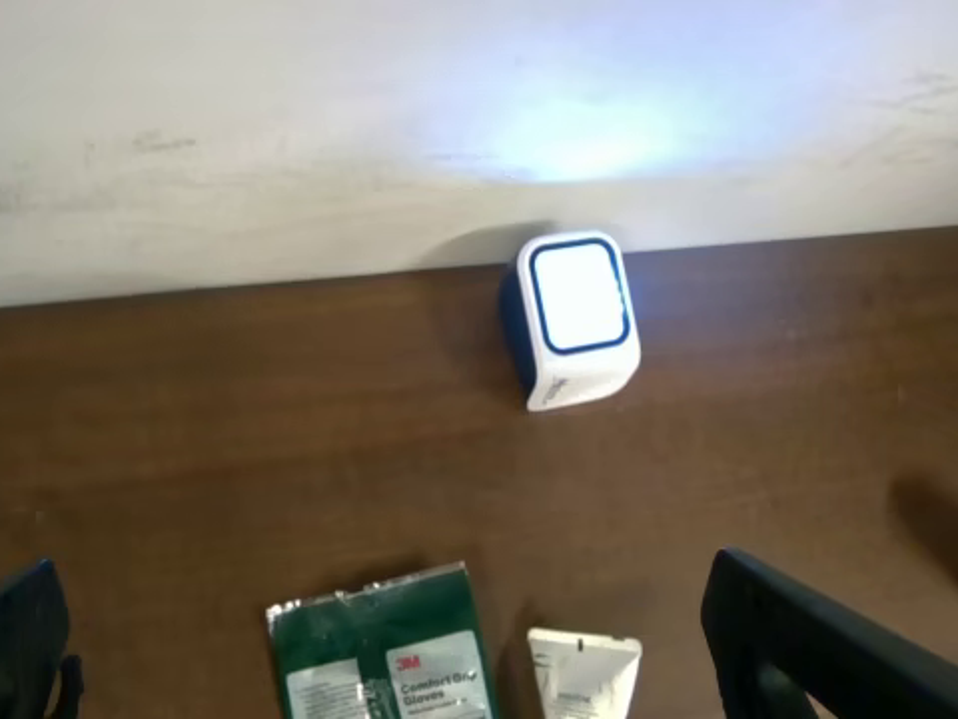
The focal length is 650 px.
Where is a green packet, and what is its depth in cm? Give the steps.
Location: (380, 648)
Edges: (280, 683), (481, 639)
Span in the image = sqrt((481 - 280)^2 + (683 - 639)^2) = 206 px
True span ≈ 13.8 cm
Depth = focal length * true span / span in the image = 650 * 13.8 / 206 = 43.5 cm
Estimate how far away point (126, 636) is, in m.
0.436
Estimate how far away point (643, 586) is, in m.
0.493
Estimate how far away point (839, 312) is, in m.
0.623
